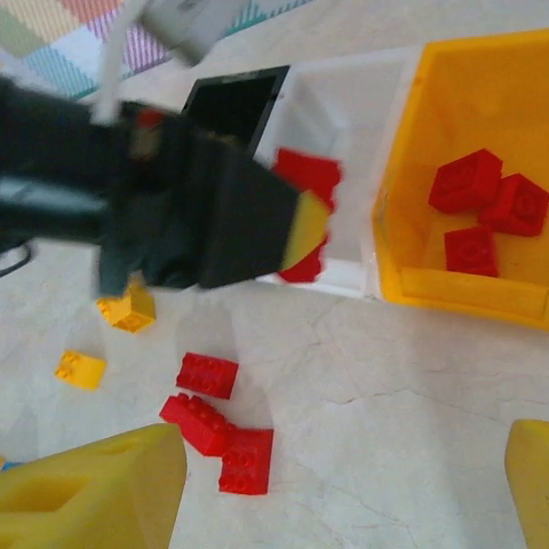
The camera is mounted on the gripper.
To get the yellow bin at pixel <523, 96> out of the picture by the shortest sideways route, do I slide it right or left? Right.
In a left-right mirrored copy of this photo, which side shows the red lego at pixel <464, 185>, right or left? Left.
